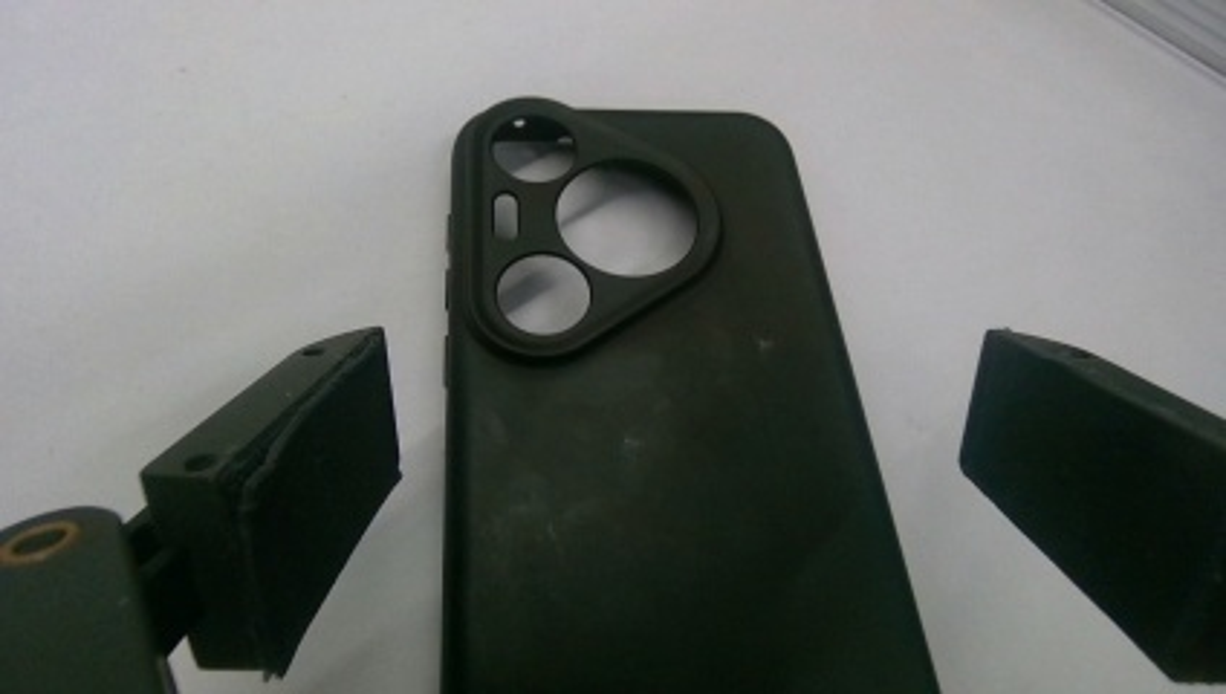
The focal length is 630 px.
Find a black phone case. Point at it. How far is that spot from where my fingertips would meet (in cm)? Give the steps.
Where the fingertips would meet: pixel (669, 358), depth ≈ 11.2 cm
Black phone case: pixel (675, 556), depth ≈ 10.3 cm
Ahead = object depth - fingertip depth = 10.3 - 11.2 = -0.9 cm
Right of the fingertips ≈ 0.0 cm
Down from the fingertips ≈ 3.2 cm
Distance = √(ahead² + right² + down²) = √((-0.9)² + 0.0² + 3.2²) = 3.3 cm
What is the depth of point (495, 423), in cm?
10.9
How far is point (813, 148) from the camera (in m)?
0.160
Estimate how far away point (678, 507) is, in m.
0.107
